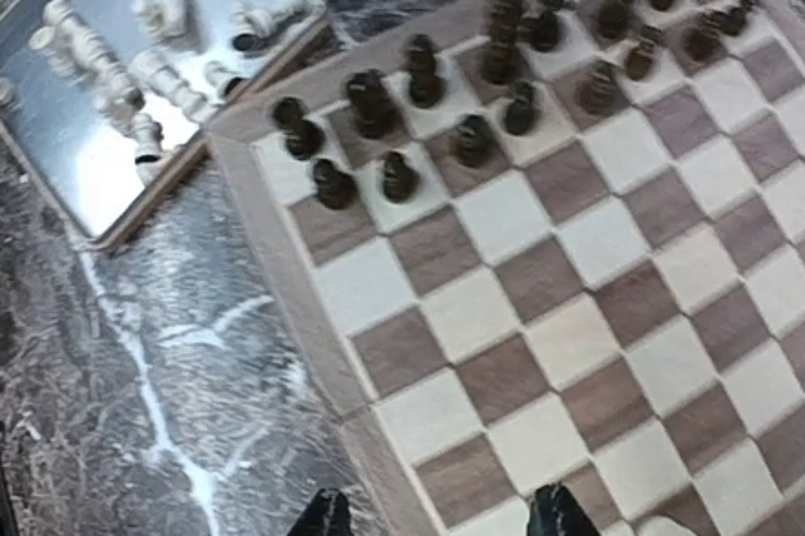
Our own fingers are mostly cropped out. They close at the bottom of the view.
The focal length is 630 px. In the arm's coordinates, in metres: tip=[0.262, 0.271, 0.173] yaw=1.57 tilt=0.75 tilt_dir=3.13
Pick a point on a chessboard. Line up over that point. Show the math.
Chessboard: at (592, 234)
Spot straight below the gripper: (438, 443)
Error right in the image ≈ 0.062 m
Error up in the image ≈ 0.081 m
Image right, in the arm's axes = (cos(yaw), sin(yaw)) = (cos(1.57), sin(1.57)) = (0.001, 1.000)
Image up, in the arm's axes = (-sin(yaw), cos(yaw)) = (-1.000, 0.001)
Move = error right * image right + error up * image up = 0.062 * (0.001, 1.000) + 0.081 * (-1.000, 0.001) = (-0.081, 0.062) m
Target = tip + move = (0.262, 0.271) + (-0.081, 0.062) = (0.181, 0.333) m
Distance to move = sqrt((-0.081)^2 + 0.062^2) = 0.102 m
Lined up already (within 0.02 m)? 0.102 >= 0.02, so no
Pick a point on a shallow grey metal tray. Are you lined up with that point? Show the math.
Shallow grey metal tray: at (77, 159)
Spot straight below the gripper: (438, 443)
Error right in the image ≈ -0.186 m
Error up in the image ≈ 0.126 m
Image right, in the arm's axes = (cos(yaw), sin(yaw)) = (cos(1.57), sin(1.57)) = (0.001, 1.000)
Image up, in the arm's axes = (-sin(yaw), cos(yaw)) = (-1.000, 0.001)
Move = error right * image right + error up * image up = -0.186 * (0.001, 1.000) + 0.126 * (-1.000, 0.001) = (-0.126, -0.186) m
Target = tip + move = (0.262, 0.271) + (-0.126, -0.186) = (0.136, 0.085) m
Distance to move = sqrt((-0.126)^2 + (-0.186)^2) = 0.225 m
Lined up (within 0.02 m)? 0.225 >= 0.02, so no
